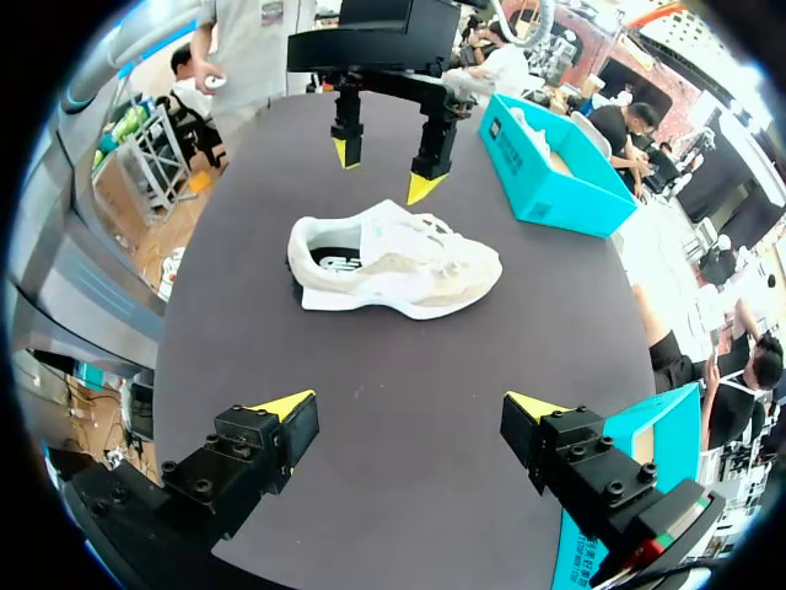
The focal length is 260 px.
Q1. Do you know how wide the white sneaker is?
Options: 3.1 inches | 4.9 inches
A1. 4.9 inches

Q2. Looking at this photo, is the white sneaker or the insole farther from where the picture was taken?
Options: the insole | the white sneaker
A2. the insole

